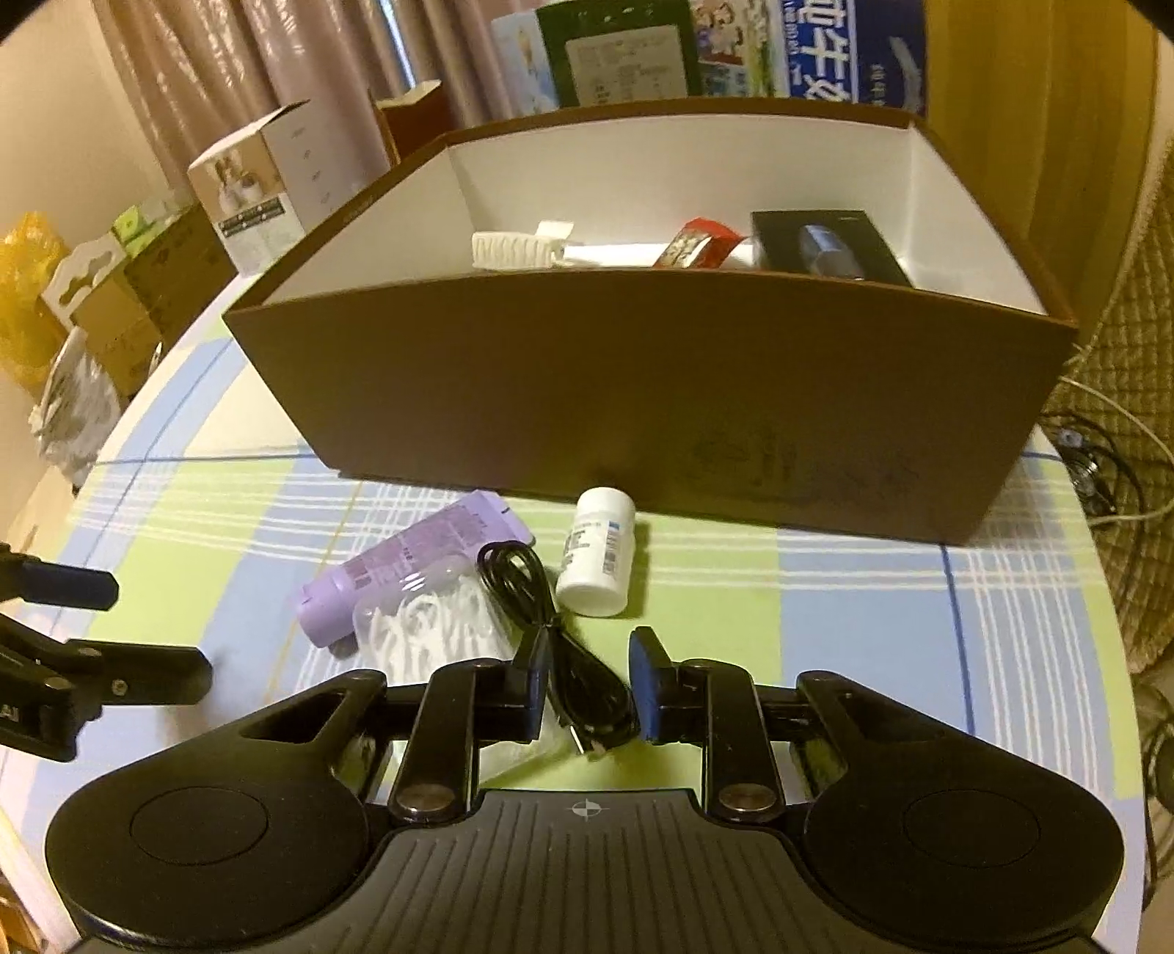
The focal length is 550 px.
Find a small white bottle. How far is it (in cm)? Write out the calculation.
Position in the image: (601, 544)
Opposite edges: (588, 616), (606, 487)
Span in pixels = sqrt((606 - 588)^2 + (616 - 487)^2) = 130 px
True span ≈ 5.2 cm
Depth = focal length * true span / span in pixels = 550 * 5.2 / 130 = 22.0 cm
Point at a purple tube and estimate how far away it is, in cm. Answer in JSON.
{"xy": [478, 518], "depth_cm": 25.0}
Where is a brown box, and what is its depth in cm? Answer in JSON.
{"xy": [735, 395], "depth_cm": 17.2}
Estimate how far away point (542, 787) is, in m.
0.176
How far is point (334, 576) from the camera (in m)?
0.220
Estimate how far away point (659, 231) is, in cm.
36.7
